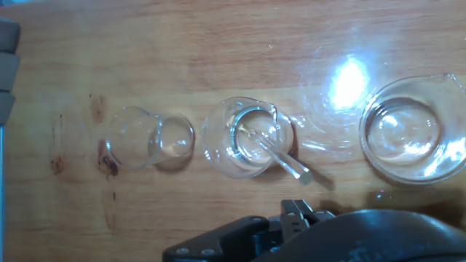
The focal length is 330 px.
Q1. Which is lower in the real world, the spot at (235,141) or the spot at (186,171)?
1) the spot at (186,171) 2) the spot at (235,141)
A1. 1

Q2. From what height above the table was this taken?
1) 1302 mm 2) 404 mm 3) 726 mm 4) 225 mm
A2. 2

